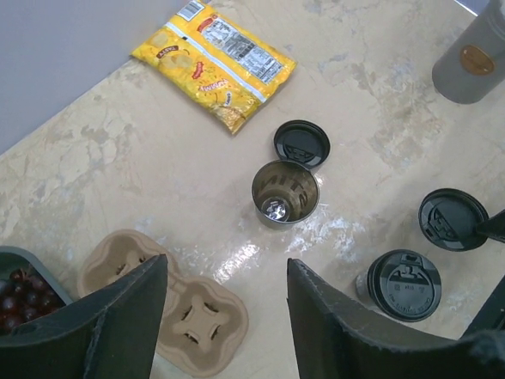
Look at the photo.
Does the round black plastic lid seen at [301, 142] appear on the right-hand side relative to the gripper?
Yes
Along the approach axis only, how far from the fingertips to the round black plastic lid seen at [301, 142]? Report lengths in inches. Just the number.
14.6
